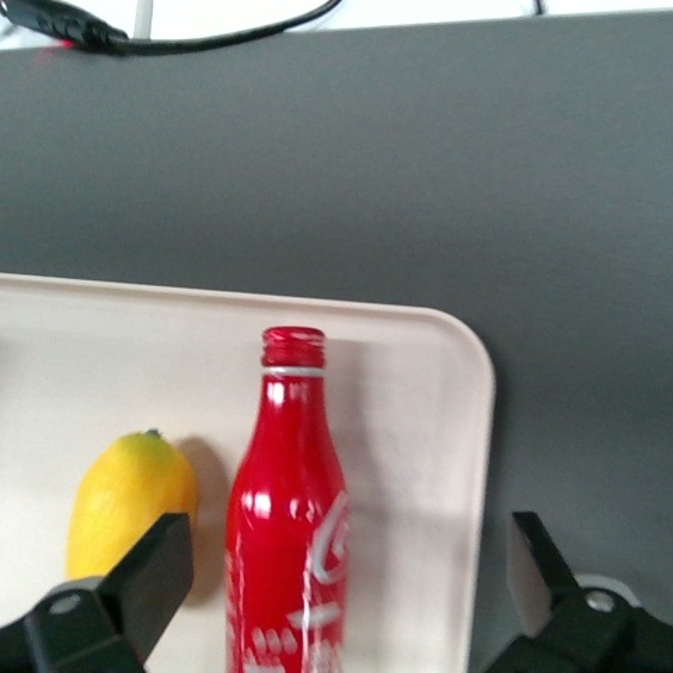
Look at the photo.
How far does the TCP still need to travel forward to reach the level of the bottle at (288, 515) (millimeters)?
60 mm or so.
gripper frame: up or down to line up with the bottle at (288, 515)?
Move the gripper down.
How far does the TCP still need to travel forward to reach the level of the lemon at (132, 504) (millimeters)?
82 mm or so.
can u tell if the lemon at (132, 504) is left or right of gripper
Left for the lemon at (132, 504).
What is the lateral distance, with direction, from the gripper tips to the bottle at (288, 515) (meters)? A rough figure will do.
My estimate is 0.03 m to the left.
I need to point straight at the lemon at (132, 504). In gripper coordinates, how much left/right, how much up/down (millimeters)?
You'd move 101 mm to the left and 33 mm down.
